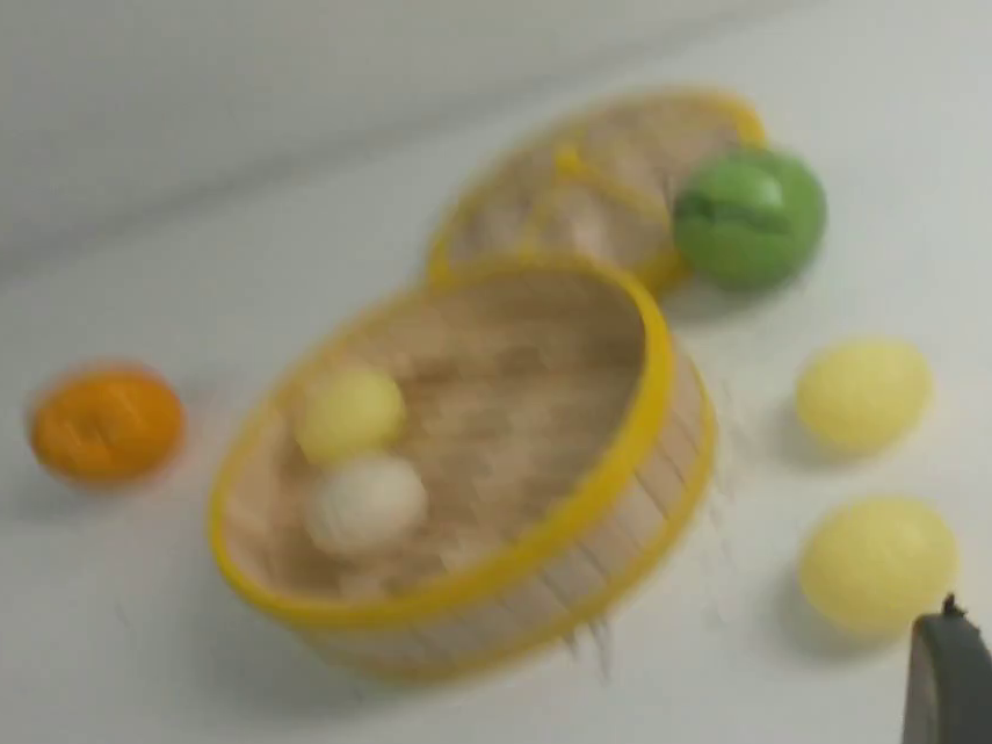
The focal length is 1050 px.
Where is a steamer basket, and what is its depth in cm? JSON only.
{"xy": [556, 445], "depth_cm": 45.1}
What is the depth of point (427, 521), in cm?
44.9
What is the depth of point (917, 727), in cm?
10.4
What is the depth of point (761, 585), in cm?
40.4
